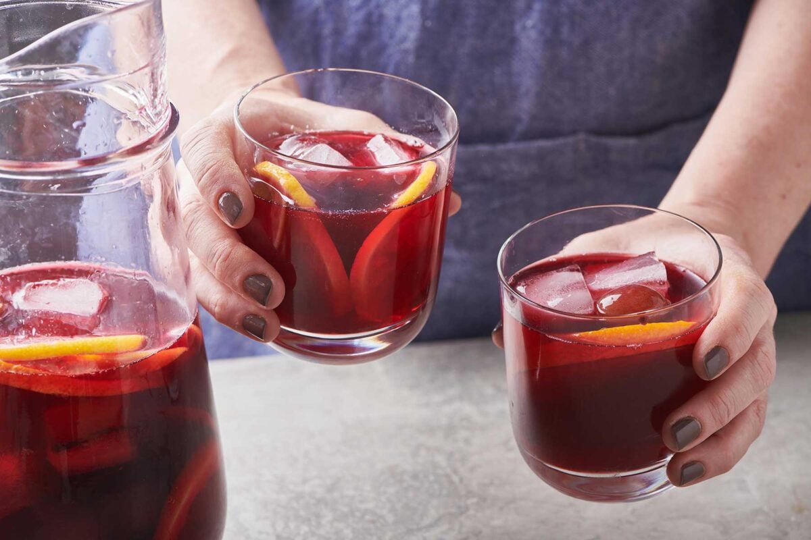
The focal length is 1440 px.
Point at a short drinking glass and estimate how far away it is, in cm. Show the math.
Location: (603, 341)
Endpoints: (583, 497), (622, 206)
Apparent size = √((622 − 583)² + (497 − 206)²) = 294 px
Actual size ≈ 11.5 cm
Distance from the camera = focal length × actual size / apparent size = 1440 × 11.5 / 294 = 56.3 cm
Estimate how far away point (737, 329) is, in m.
0.562
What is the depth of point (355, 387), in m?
0.736
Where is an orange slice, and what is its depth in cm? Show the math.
Location: (635, 333)
Endpoints: (575, 338), (693, 324)
Apparent size = √((693 − 575)² + (338 − 324)²) = 119 px
Actual size ≈ 4.4 cm
Distance from the camera = focal length × actual size / apparent size = 1440 × 4.4 / 119 = 53.2 cm
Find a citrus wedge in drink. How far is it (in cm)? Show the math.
Location: (398, 255)
Endpoints: (372, 320), (434, 163)
Apparent size = √((434 − 372)² + (320 − 163)²) = 169 px
Actual size ≈ 6.6 cm
Distance from the camera = focal length × actual size / apparent size = 1440 × 6.6 / 169 = 56.2 cm
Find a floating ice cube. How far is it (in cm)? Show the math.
Location: (62, 297)
Endpoints: (13, 296), (107, 297)
Apparent size = √((107 − 13)² + (297 − 296)²) = 94 px
Actual size ≈ 3.1 cm
Distance from the camera = focal length × actual size / apparent size = 1440 × 3.1 / 94 = 47.5 cm
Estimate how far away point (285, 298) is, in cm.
56.8
